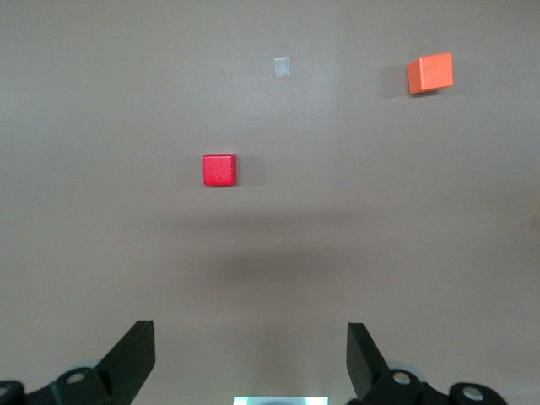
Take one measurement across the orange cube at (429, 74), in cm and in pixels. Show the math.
Real size: about 5.3 cm
Edge pixels: (427, 56), (432, 91)
Size in pixels = sqrt((432 - 427)^2 + (91 - 56)^2) = 35 px
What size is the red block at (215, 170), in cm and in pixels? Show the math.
Real size: about 5.6 cm
Edge pixels: (202, 170), (236, 170)
Size in pixels = 236 - 202 = 34 px
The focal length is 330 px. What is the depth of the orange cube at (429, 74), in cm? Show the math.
Distance from the camera = focal length * real size / size in pixels = 330 * 5.3 / 35 = 50.0 cm
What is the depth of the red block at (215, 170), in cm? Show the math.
Distance from the camera = focal length * real size / size in pixels = 330 * 5.6 / 34 = 54.4 cm
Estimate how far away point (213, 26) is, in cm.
52.9
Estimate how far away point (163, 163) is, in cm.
57.3
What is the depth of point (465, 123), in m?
0.561
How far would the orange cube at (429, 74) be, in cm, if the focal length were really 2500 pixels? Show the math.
Distance from the camera = focal length * real size / size in pixels = 2500 * 5.3 / 35 = 378.6 cm
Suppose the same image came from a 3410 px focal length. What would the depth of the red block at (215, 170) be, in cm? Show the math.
Distance from the camera = focal length * real size / size in pixels = 3410 * 5.6 / 34 = 561.6 cm
